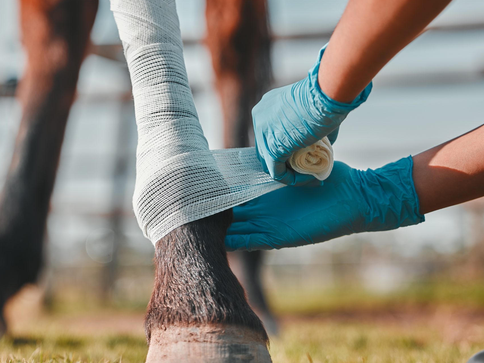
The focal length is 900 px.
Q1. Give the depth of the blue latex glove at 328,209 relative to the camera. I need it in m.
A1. ~0.866 m

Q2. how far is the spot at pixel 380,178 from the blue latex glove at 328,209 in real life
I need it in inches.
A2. ~2.4 in

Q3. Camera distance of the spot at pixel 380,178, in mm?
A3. ~878 mm

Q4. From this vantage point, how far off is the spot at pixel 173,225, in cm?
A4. ~78.8 cm

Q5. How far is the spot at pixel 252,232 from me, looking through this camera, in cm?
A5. ~88.1 cm

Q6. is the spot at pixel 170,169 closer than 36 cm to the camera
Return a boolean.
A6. false

